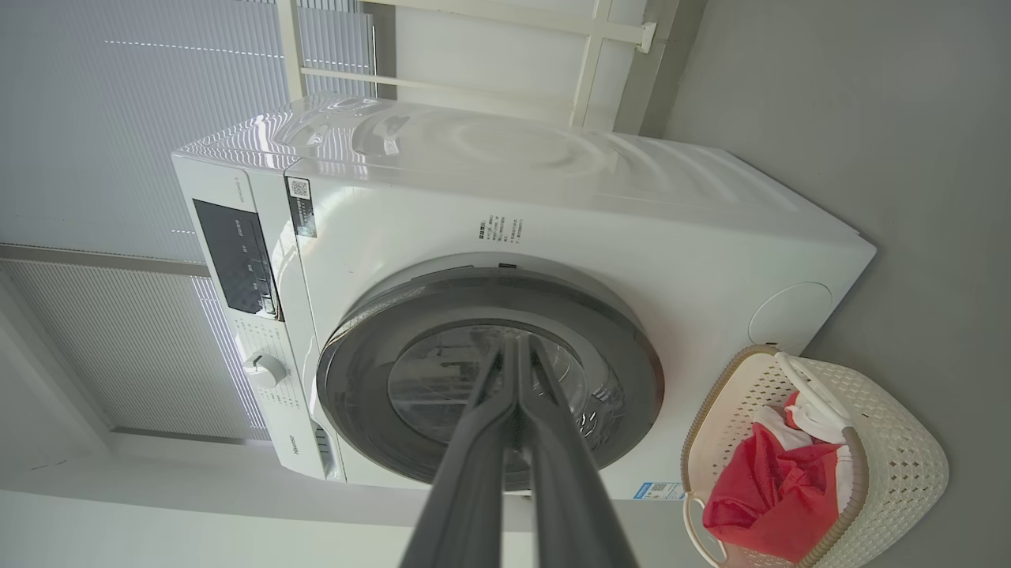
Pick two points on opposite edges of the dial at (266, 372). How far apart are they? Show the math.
Physical size ≈ 5.4 cm
Endpoints: (250, 356), (277, 383)
Size in pixels = √((277 − 250)² + (383 − 356)²) = 38 px
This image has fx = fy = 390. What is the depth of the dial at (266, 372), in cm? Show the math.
Depth = focal length × physical size / size in pixels = 390 × 5.4 / 38 = 55.4 cm
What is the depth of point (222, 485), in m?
1.977
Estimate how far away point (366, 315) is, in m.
0.418
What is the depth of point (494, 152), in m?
0.530
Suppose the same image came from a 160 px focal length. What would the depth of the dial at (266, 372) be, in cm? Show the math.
Depth = focal length × physical size / size in pixels = 160 × 5.4 / 38 = 22.7 cm
